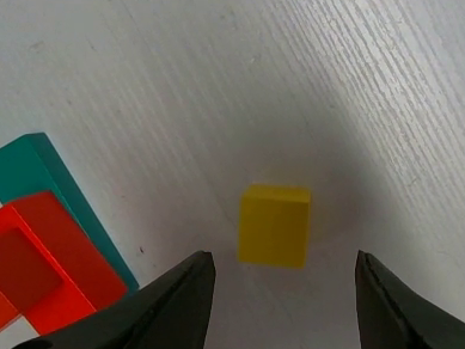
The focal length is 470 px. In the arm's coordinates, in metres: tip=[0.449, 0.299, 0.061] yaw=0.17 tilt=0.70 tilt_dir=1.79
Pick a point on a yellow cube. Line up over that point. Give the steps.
Yellow cube: pixel (273, 210)
Where the gripper would land: (288, 247)
Gap right in the image ≈ -0.006 m
Gap up in the image ≈ 0.013 m
Image right, in the arm's axes = (cos(yaw), sin(yaw)) = (cos(0.17), sin(0.17)) = (0.986, 0.169)
Image up, in the arm's axes = (-sin(yaw), cos(yaw)) = (-0.169, 0.986)
Move = gap right · image right + gap up · image up = -0.006 · (0.986, 0.169) + 0.013 · (-0.169, 0.986) = (-0.008, 0.012) m
New position = tip + move = (0.449, 0.299) + (-0.008, 0.012) = (0.441, 0.311) m
Length of the move = √((-0.008)² + 0.012²) = 0.014 m
Lined up to begin with (within 0.02 m)? 0.014 < 0.02, so yes
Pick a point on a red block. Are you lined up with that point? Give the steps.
Red block: pixel (92, 285)
Where the gripper would land: (288, 247)
Gap right in the image ≈ -0.072 m
Gap up in the image ≈ -0.015 m
Image right, in the arm's axes = (cos(yaw), sin(yaw)) = (cos(0.17), sin(0.17)) = (0.986, 0.169)
Image up, in the arm's axes = (-sin(yaw), cos(yaw)) = (-0.169, 0.986)
Move = gap right · image right + gap up · image up = -0.072 · (0.986, 0.169) + (-0.015) · (-0.169, 0.986) = (-0.068, -0.027) m
New position = tip + move = (0.449, 0.299) + (-0.068, -0.027) = (0.381, 0.272) m
Length of the move = √((-0.068)² + (-0.027)²) = 0.073 m
Lined up (within 0.02 m)? 0.073 ≥ 0.02, so no
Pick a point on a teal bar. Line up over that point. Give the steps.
Teal bar: pixel (29, 167)
Where the gripper would land: (288, 247)
Gap right in the image ≈ -0.102 m
Gap up in the image ≈ 0.027 m
Image right, in the arm's axes = (cos(yaw), sin(yaw)) = (cos(0.17), sin(0.17)) = (0.986, 0.169)
Image up, in the arm's axes = (-sin(yaw), cos(yaw)) = (-0.169, 0.986)
Move = gap right · image right + gap up · image up = -0.102 · (0.986, 0.169) + 0.027 · (-0.169, 0.986) = (-0.105, 0.009) m
New position = tip + move = (0.449, 0.299) + (-0.105, 0.009) = (0.344, 0.308) m
Length of the move = √((-0.105)² + 0.009²) = 0.105 m
Lined up to begin with (within 0.02 m)? 0.105 ≥ 0.02, so no
